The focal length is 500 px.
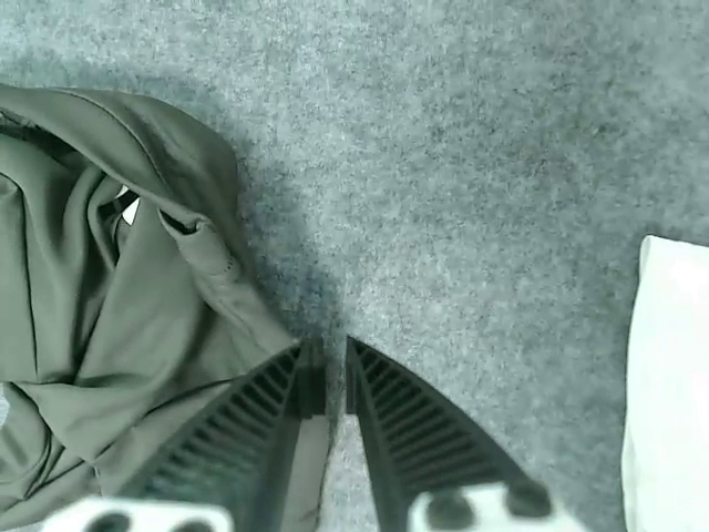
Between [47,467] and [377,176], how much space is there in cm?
20.4

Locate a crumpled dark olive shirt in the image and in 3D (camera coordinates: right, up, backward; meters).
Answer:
(101, 300), at (-0.103, -0.014, -0.206)

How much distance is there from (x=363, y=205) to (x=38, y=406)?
0.172 metres

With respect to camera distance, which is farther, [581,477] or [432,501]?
[581,477]

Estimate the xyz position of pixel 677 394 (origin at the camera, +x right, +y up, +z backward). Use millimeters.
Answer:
(147, -57, -227)

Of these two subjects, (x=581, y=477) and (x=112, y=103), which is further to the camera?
(x=581, y=477)

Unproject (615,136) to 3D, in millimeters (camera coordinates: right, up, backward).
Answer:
(114, 57, -217)

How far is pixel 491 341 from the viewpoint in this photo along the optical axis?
23.1 centimetres

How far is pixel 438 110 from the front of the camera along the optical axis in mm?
221

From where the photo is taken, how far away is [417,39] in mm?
218

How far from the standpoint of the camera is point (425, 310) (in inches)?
9.08

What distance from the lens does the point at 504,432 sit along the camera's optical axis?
236 millimetres

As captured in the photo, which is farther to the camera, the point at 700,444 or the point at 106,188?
the point at 700,444

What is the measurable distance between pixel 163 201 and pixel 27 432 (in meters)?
0.140

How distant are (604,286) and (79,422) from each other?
0.777 feet

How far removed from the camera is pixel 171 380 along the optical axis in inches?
8.60

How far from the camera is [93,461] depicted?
0.723 ft

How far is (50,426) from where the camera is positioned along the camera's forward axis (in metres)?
0.221

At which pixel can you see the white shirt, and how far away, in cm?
[670,378], 22.6 cm
